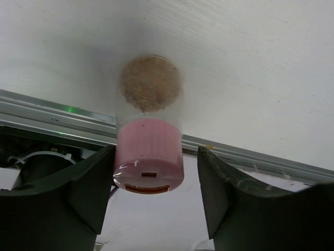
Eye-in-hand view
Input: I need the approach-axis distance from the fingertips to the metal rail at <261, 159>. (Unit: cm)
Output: 7.9 cm
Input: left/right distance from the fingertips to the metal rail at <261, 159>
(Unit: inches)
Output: 6.1 in right
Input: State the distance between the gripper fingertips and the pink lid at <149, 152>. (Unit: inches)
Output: 1.3 in
